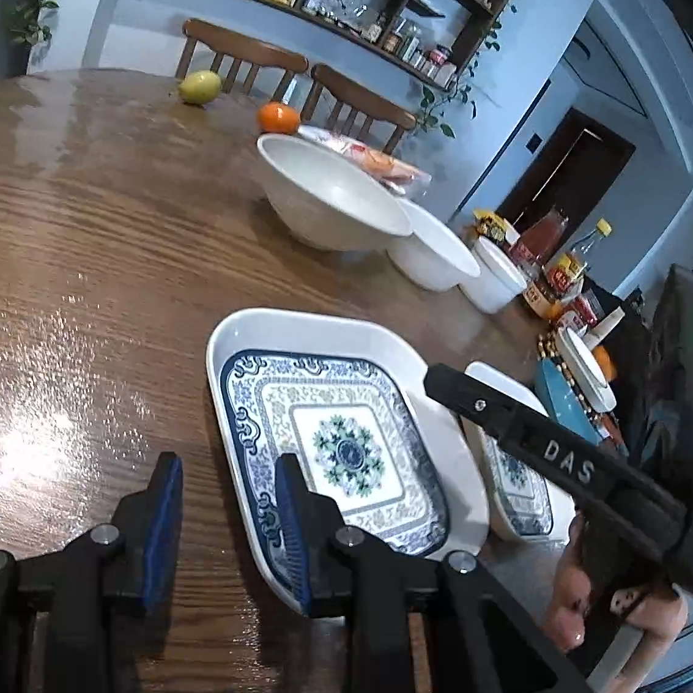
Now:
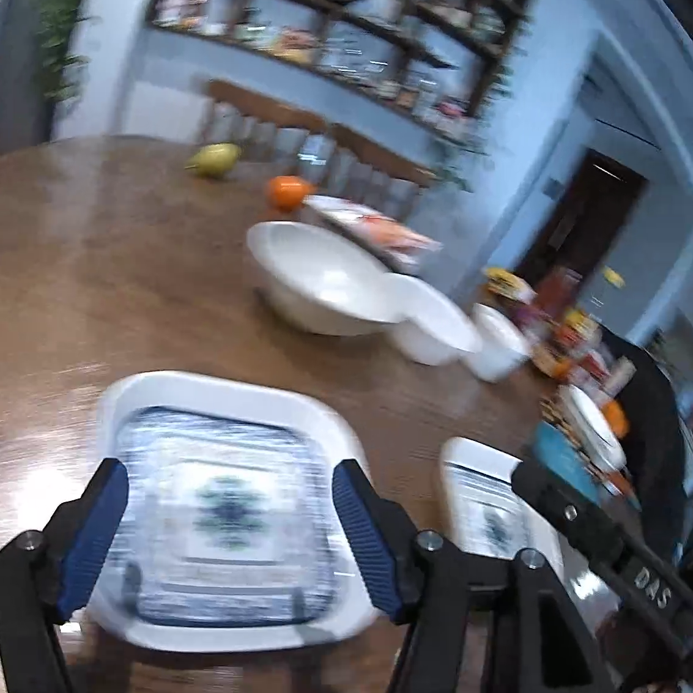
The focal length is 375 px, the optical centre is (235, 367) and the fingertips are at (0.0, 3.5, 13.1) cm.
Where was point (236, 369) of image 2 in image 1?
[241, 279]
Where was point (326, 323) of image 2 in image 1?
[335, 236]
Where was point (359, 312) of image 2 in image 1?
[374, 224]
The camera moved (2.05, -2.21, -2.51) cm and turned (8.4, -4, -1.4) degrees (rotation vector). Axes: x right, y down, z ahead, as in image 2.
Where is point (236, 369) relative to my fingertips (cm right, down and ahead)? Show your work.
In image 1: (241, 279)
Lens distortion: small
With the camera's turn undone = (241, 279) rotated by (-8.4, 4, 1.4) degrees = (268, 336)
Parallax in y = 336 - 369 = -33 px
Pixels from centre = 336 - 367 = -31 px
Depth = (focal length × move down - pixels from centre × move ahead) / parallax = (375 × (-2.21) - (-31) × (-2.51)) / (-33) = (-828.75 - 77.81) / (-33) = -906.56 / (-33) = 27.5 cm
Right of the camera = (x - centre x) × depth / focal length = (236 - 235) × 27.5 / 375 = 0.1 cm
Down from the camera = (y - centre y) × depth / focal length = (369 - 367) × 27.5 / 375 = 0.1 cm
Offset = (right, down, depth) - fingertips = (0.1, 0.1, 27.5) - (0.0, 3.5, 13.1) = (0.1, -3.4, 14.4) cm
Would the fingertips close on that exact spot? no
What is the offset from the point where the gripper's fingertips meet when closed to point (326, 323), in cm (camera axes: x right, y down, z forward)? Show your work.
In image 1: (335, 236)
Lens distortion: too large to triangulate
Estimated depth ≈ 27.9 cm
Right of the camera ≈ 6.9 cm
Down from the camera ≈ -3.4 cm
Offset = (right, down, depth) - fingertips = (6.9, -3.4, 27.9) - (0.0, 3.5, 13.1) = (6.9, -6.9, 14.8) cm
Would the fingertips close on that exact spot? no
